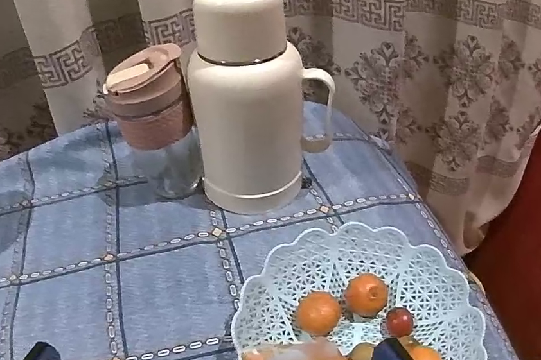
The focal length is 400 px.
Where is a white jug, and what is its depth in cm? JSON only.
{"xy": [246, 76], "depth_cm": 34.2}
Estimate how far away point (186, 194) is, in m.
0.497
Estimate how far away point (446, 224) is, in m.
0.893
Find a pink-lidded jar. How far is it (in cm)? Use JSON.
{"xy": [142, 91], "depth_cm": 36.5}
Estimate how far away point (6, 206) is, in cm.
52.0
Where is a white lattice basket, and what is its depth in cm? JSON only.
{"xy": [321, 258], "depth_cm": 36.9}
